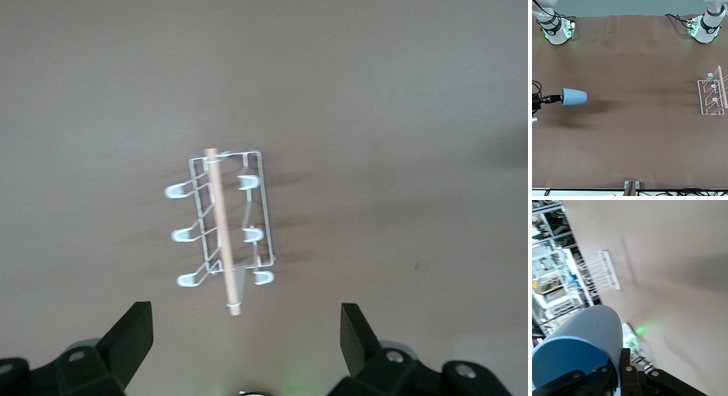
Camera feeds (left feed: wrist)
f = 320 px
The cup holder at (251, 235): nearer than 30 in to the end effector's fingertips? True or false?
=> True.
